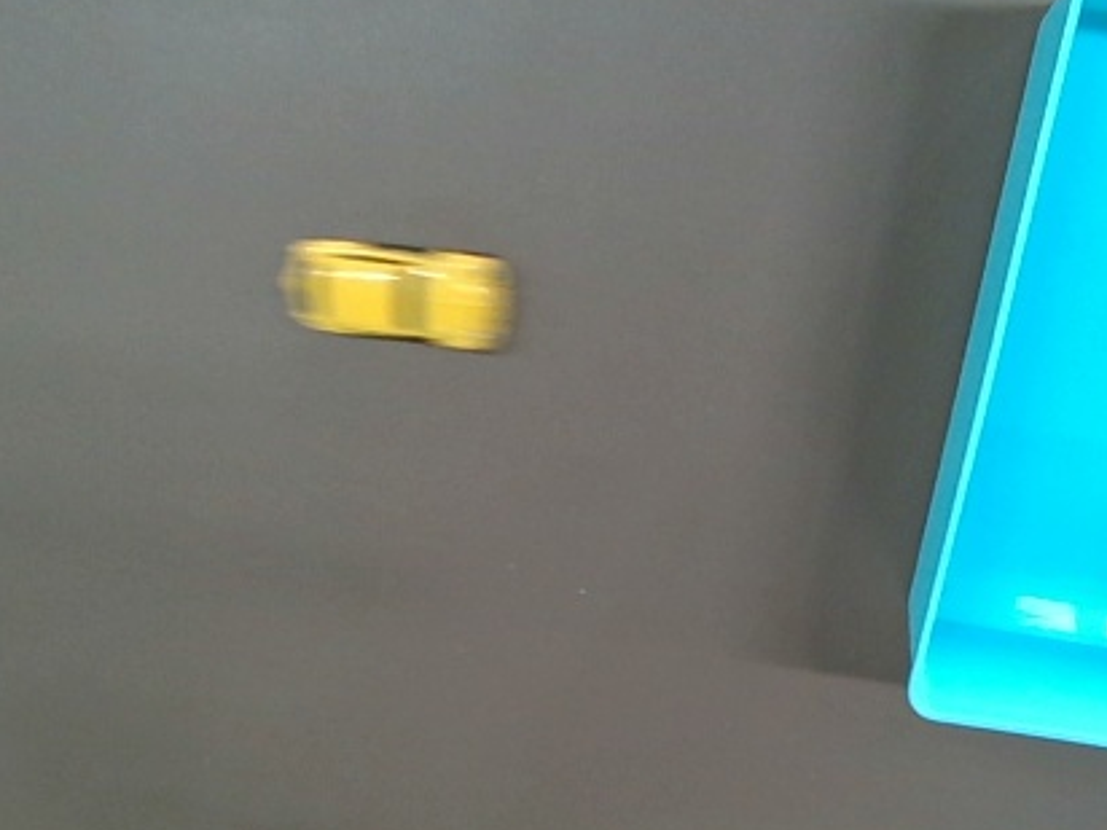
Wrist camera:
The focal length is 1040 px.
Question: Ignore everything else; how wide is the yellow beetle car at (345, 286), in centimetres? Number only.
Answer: 4.5

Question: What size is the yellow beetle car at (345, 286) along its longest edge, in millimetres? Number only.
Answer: 126

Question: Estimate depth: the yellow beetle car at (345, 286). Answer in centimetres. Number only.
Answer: 54.4

